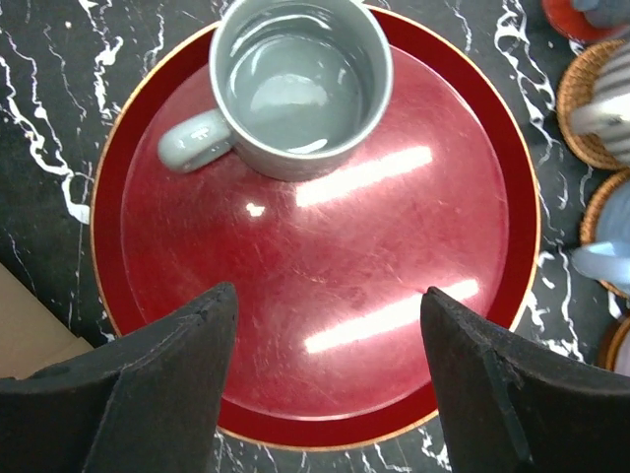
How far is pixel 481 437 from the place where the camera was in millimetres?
86

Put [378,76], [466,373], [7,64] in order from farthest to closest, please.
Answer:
[7,64] → [378,76] → [466,373]

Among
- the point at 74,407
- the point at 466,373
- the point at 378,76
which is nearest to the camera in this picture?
the point at 74,407

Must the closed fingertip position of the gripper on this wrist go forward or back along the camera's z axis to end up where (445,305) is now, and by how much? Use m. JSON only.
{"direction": "back", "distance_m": 0.032}

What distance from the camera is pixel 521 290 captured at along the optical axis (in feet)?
0.990

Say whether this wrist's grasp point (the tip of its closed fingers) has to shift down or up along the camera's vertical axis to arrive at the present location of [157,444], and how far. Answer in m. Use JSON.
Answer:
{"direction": "down", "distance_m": 0.022}

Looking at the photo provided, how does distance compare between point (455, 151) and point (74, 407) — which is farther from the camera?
point (455, 151)

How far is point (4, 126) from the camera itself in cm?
28.5

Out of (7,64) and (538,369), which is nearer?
(538,369)

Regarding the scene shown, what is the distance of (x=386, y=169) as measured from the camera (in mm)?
307

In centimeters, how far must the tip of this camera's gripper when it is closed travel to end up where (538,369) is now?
8.3

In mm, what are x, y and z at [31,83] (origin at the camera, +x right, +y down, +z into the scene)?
(-185, -100, 284)

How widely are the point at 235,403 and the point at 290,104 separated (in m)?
0.214

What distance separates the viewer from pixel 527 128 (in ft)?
1.040

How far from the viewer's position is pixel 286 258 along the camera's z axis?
0.307m

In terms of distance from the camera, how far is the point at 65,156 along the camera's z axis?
290mm

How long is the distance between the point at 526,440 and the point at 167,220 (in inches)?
10.66

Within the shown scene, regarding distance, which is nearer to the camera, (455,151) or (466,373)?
(466,373)

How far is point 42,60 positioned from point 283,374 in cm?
26.7

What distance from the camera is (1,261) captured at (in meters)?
0.291

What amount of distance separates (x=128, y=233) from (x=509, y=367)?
0.273 m

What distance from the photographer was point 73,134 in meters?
0.289

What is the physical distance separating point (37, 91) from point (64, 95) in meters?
0.016

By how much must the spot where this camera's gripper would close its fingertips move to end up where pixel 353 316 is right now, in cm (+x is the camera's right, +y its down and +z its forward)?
(2.5, 4.0, 16.5)

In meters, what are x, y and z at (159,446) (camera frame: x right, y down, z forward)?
(-0.031, 0.042, 0.085)

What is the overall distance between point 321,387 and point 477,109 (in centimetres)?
23.3

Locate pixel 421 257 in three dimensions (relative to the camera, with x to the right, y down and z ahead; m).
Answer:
(0.080, 0.016, 0.315)
